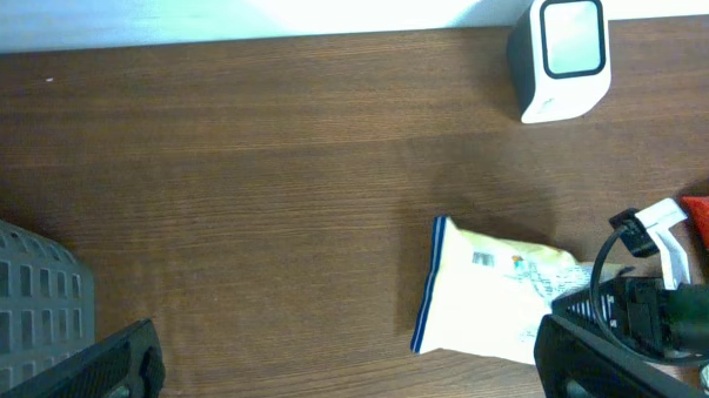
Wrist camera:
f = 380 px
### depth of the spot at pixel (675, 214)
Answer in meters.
It's about 0.333 m away.

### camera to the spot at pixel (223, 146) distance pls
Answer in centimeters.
That's 44.4 cm.

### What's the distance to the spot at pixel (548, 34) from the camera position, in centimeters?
That's 40.7 cm.

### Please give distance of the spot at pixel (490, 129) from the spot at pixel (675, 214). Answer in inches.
7.9 in or so.

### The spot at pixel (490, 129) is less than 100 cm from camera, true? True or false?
True

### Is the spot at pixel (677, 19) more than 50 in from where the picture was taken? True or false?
False

